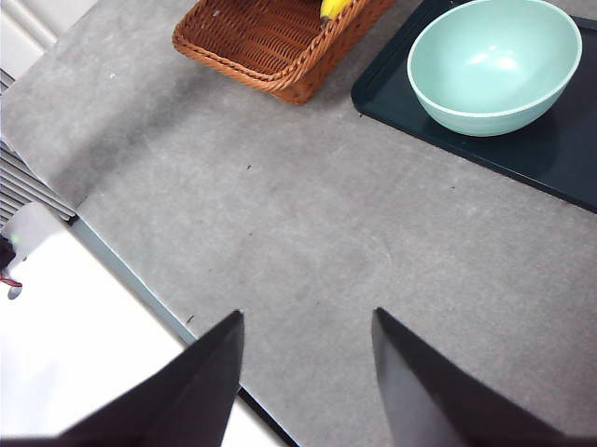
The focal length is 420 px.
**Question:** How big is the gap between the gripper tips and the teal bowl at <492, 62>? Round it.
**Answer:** 34 centimetres

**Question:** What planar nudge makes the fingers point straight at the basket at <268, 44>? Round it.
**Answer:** 4 centimetres left, 9 centimetres up

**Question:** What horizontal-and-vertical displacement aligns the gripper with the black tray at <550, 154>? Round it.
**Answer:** 19 centimetres right, 0 centimetres up

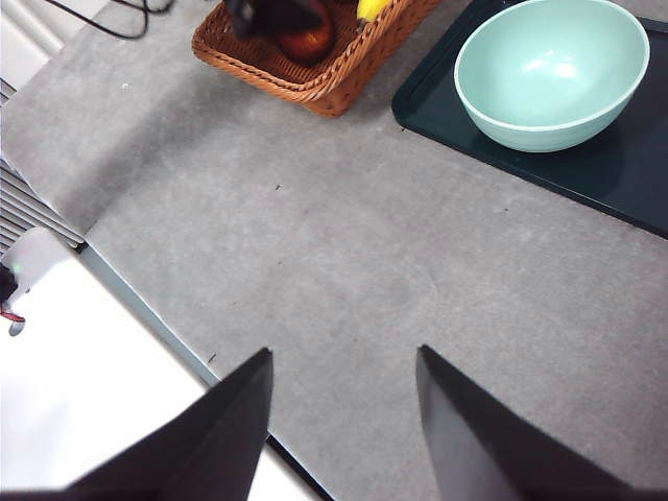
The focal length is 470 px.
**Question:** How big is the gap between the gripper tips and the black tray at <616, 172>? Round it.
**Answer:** 29 centimetres

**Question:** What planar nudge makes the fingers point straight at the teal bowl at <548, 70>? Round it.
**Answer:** 16 centimetres right, 7 centimetres up

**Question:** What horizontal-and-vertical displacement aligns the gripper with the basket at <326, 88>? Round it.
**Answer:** 1 centimetre left, 6 centimetres up

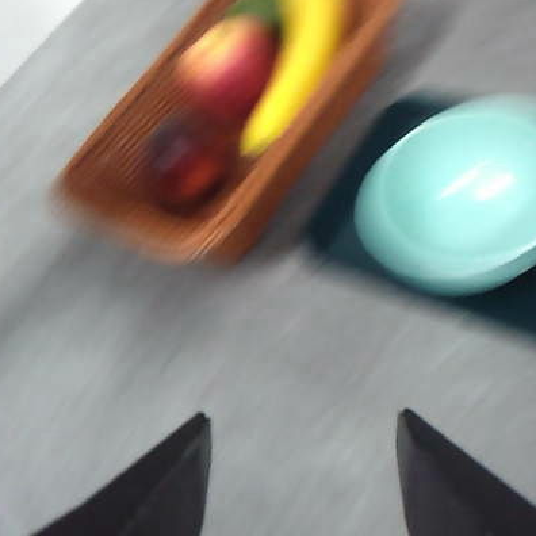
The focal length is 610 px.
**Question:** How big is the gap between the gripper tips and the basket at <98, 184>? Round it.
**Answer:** 44 centimetres

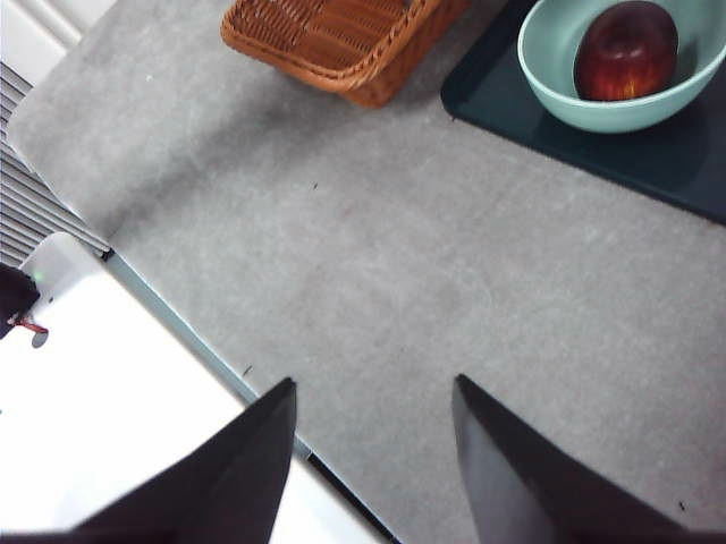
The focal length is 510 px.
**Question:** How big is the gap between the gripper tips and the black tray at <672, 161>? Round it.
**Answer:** 29 centimetres

